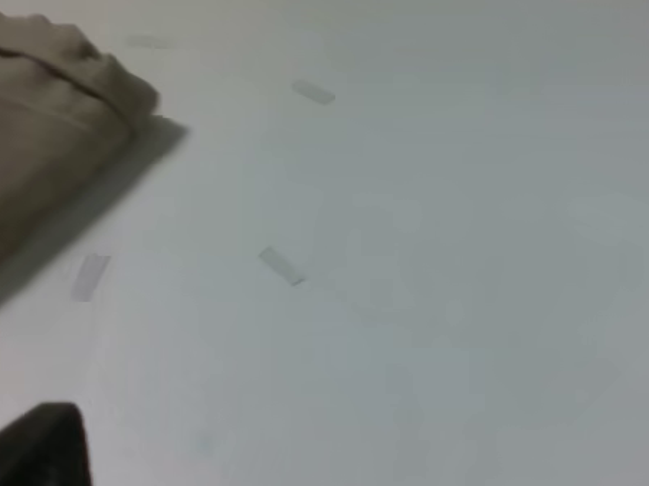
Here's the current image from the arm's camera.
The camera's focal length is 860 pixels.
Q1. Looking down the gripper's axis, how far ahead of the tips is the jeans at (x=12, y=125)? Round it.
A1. Approximately 0.34 m

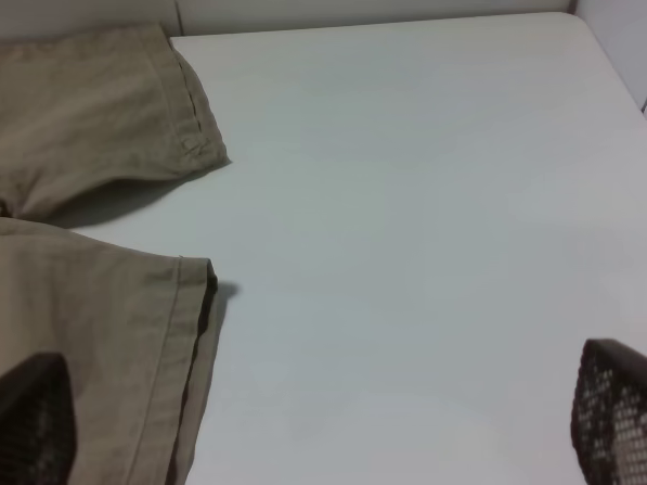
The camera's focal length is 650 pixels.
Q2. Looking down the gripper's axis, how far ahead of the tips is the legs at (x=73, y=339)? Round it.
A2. Approximately 0.26 m

